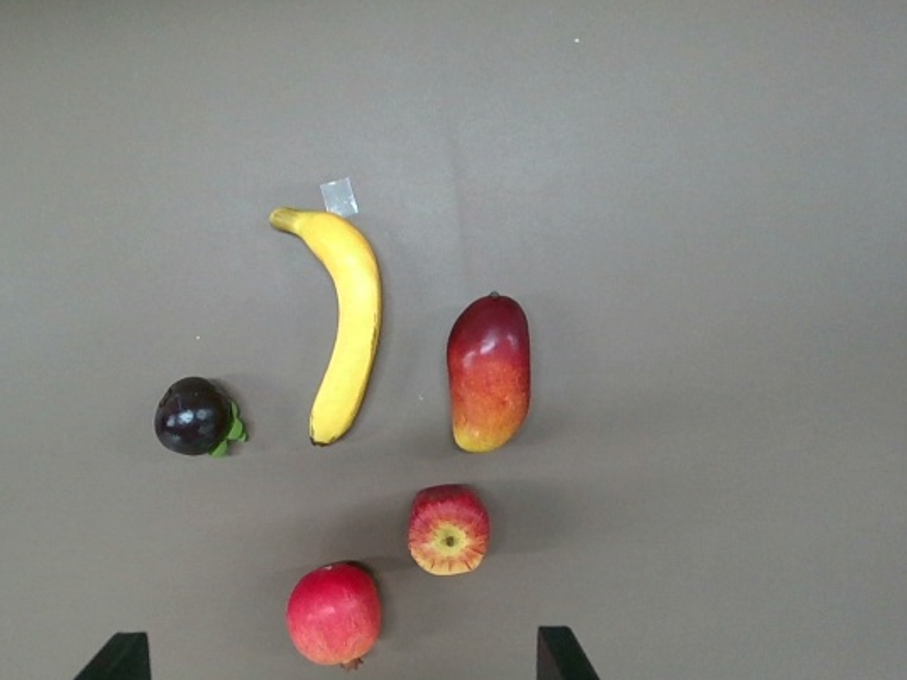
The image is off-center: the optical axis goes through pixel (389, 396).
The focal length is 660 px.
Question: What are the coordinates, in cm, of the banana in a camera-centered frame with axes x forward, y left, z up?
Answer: (50.0, 2.4, 5.8)

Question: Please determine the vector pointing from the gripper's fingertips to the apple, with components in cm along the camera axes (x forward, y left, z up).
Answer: (33.3, -5.6, -4.0)

